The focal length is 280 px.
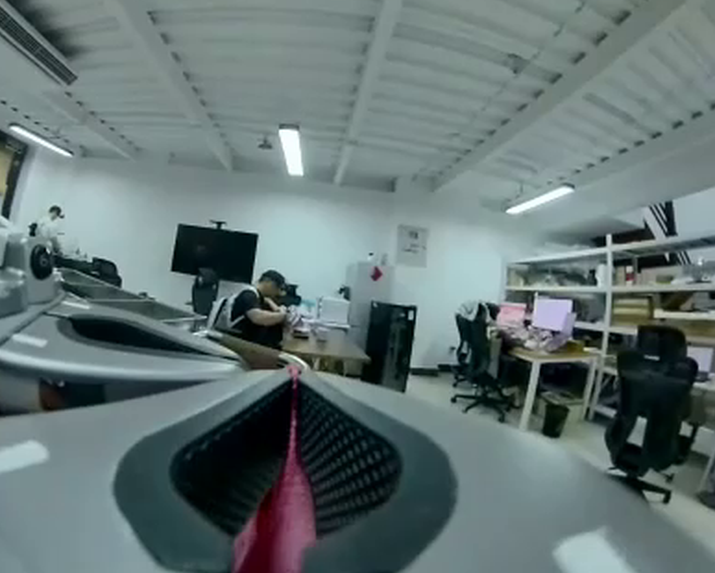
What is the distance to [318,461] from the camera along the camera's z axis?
0.102 meters

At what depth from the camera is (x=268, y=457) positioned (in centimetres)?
10.2

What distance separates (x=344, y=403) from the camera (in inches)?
3.69

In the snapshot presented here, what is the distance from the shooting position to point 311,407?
4.22 inches

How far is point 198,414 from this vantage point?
7.0 cm

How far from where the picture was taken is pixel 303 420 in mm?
113

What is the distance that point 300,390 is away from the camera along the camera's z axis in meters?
0.110
